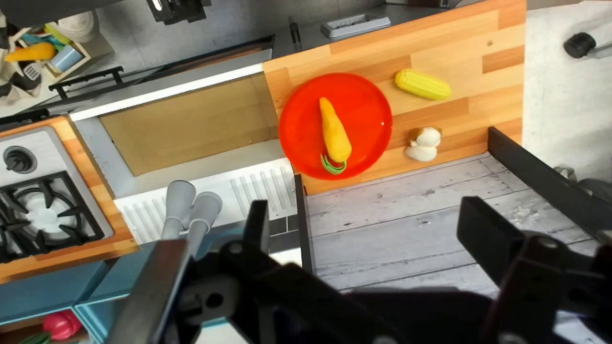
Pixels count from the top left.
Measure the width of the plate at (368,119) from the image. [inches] About 7.1 inches.
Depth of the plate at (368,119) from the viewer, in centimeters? Estimated at 56.7 centimeters.
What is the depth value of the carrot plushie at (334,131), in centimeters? Its depth is about 54.0 centimeters.
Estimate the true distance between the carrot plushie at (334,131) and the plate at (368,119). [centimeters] About 6.6 centimeters apart.
